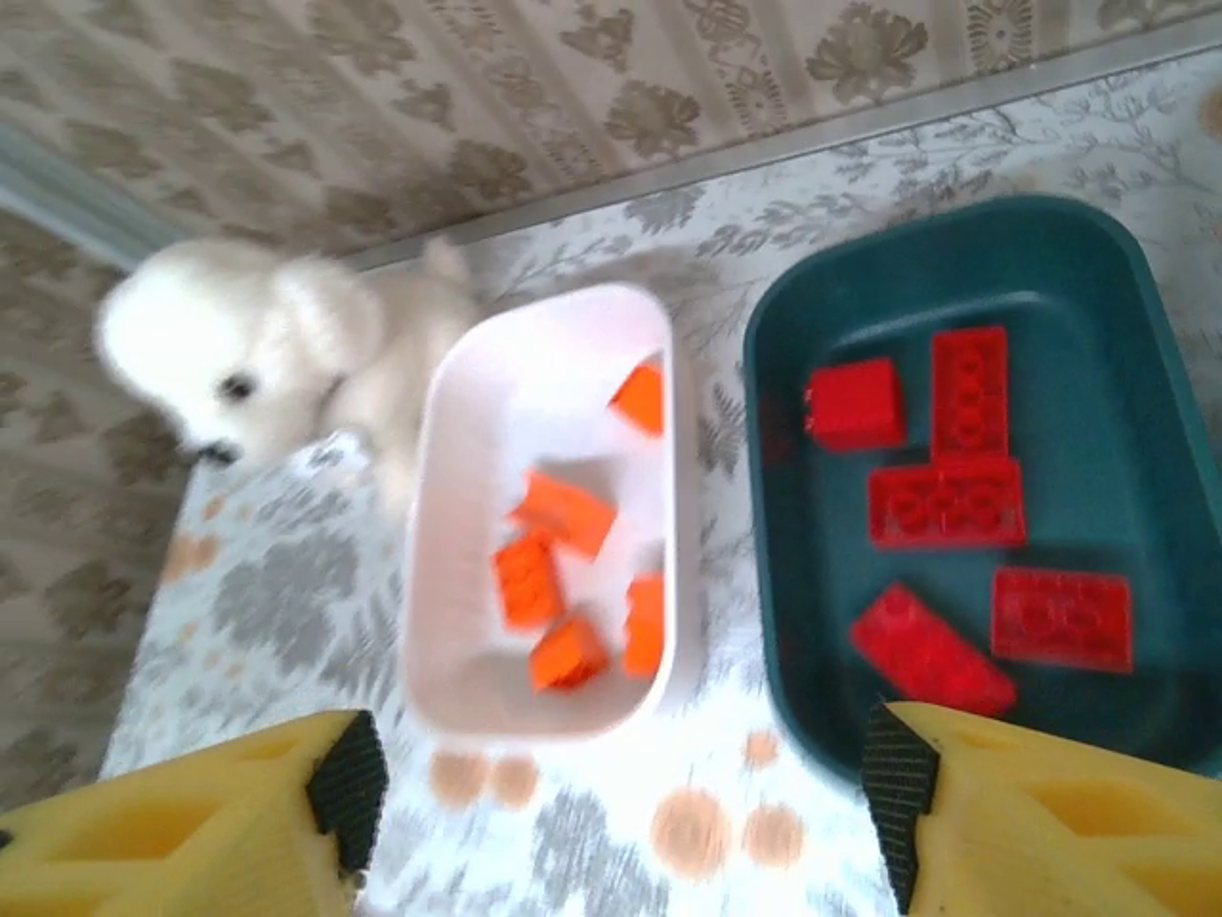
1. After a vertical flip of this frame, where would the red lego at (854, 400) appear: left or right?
Right
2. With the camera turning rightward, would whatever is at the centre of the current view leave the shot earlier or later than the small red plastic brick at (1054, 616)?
Earlier
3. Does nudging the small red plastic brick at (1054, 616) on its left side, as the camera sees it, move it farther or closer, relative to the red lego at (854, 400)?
Farther
